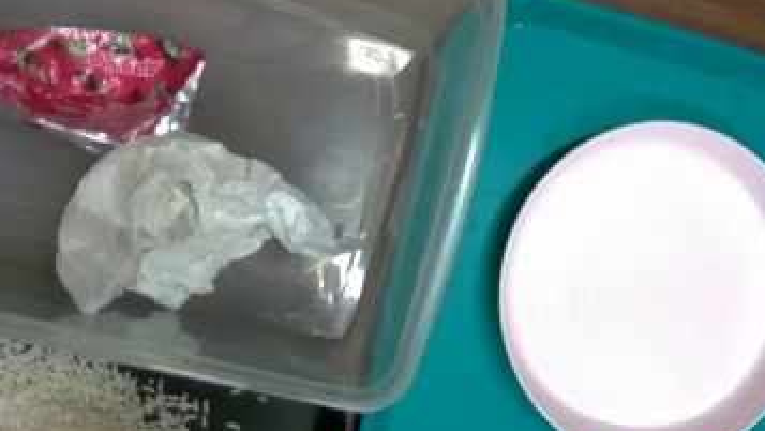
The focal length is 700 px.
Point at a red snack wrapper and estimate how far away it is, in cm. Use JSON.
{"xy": [101, 86], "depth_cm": 32.7}
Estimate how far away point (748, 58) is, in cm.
39.5
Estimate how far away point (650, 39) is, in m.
0.388
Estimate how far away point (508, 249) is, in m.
0.367
